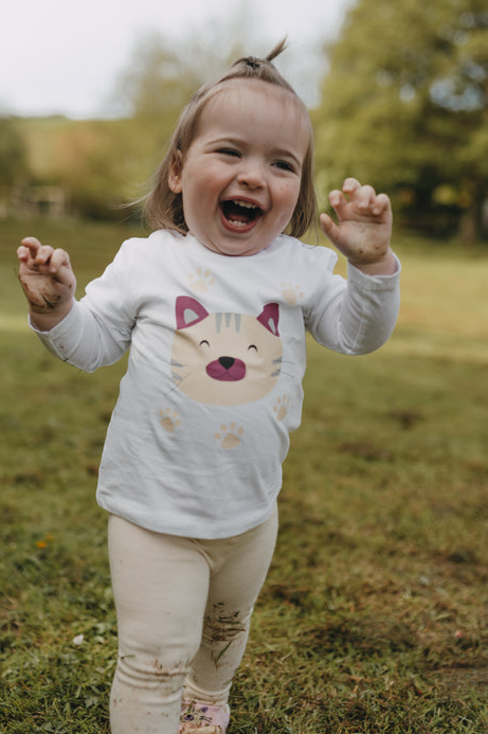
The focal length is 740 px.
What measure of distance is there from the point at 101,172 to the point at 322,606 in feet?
128

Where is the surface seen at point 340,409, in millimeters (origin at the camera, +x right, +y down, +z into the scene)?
(697, 306, 5400)

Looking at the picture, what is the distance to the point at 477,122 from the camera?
24878 millimetres

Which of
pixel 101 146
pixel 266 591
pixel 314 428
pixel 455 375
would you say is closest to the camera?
pixel 266 591

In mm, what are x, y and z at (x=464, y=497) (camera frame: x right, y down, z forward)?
(1100, 650, 3741)

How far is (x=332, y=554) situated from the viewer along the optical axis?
3006mm

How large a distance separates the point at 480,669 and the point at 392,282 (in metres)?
1.41

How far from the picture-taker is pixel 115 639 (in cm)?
233

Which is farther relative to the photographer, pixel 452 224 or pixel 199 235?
pixel 452 224

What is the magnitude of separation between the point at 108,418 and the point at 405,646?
2636mm

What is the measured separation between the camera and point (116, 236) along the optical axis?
945 inches

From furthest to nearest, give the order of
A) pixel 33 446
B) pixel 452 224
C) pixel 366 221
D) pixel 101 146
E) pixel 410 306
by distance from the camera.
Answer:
1. pixel 101 146
2. pixel 452 224
3. pixel 410 306
4. pixel 33 446
5. pixel 366 221

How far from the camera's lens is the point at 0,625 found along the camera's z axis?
239cm

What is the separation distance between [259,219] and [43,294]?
51 centimetres

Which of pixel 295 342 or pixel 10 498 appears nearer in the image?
pixel 295 342

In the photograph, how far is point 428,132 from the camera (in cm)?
2449

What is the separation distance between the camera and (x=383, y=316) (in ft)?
5.37

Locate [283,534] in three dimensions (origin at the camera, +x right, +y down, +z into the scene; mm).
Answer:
(166, 709, 3166)

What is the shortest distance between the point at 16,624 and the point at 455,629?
1.46 meters

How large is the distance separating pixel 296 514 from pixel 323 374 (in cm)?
339

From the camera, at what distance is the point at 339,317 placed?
1714mm

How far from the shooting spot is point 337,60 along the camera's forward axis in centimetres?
2564

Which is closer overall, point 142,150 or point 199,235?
point 199,235
